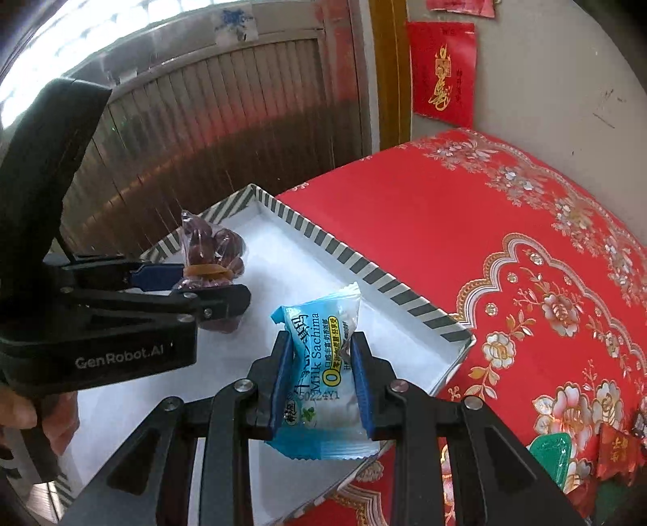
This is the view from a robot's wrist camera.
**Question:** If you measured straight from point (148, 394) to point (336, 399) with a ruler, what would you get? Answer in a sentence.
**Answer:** Point (148, 394) and point (336, 399) sit about 14.7 cm from each other.

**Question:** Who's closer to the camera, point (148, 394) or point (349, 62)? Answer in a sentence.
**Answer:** Of point (148, 394) and point (349, 62), the camera is closer to point (148, 394).

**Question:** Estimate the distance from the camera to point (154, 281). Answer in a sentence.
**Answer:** The distance from the camera to point (154, 281) comes out to 13.9 cm.

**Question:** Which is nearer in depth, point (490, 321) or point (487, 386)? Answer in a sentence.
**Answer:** For point (490, 321) versus point (487, 386), closer to the camera is point (487, 386).

